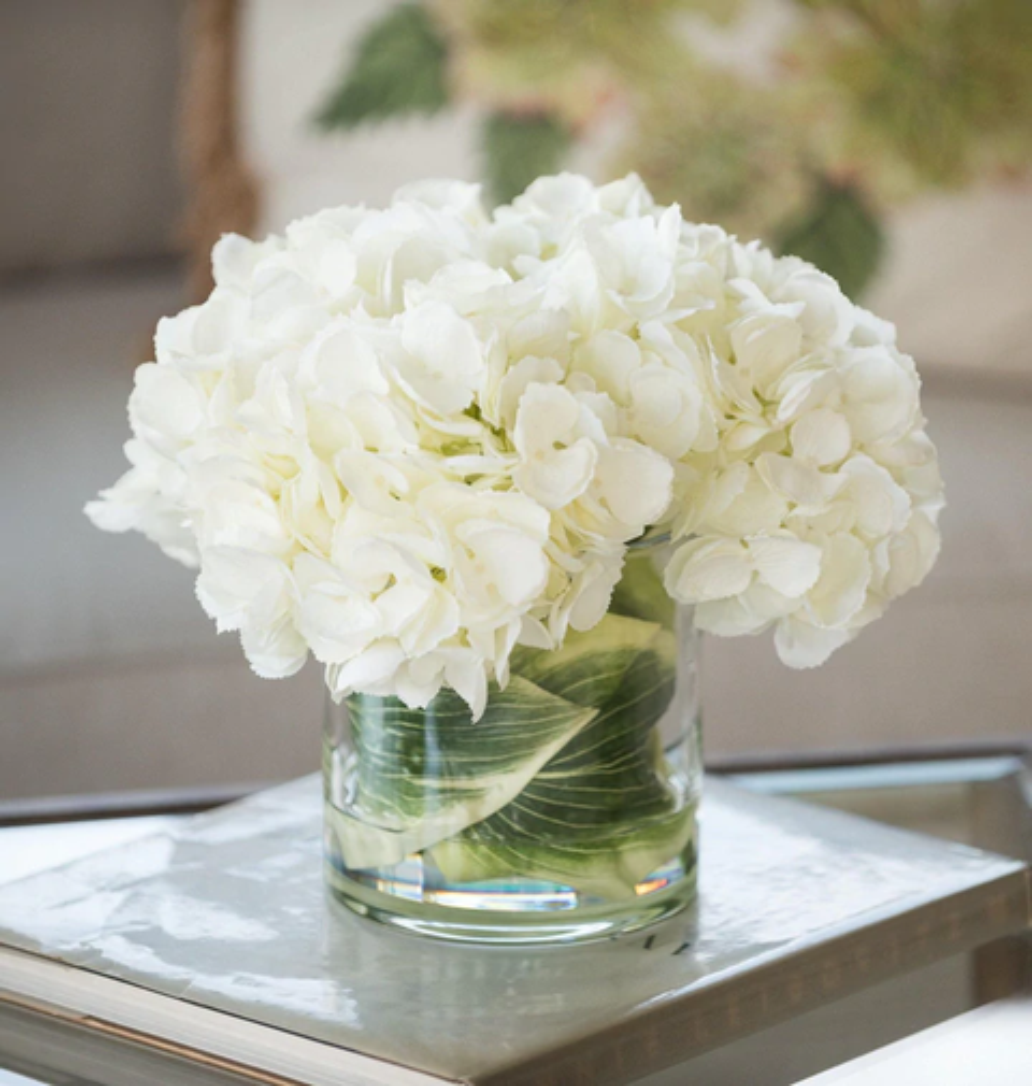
- Estimate the physical length of the clear glass vase @ x=529, y=788 from the picture. Use inches.
= 5.2
- Actual length of the flower arrangement @ x=519, y=439, please. Use inches.
= 9.5
- Along its longest axis, how long is the vase base (inches)?
= 4.5
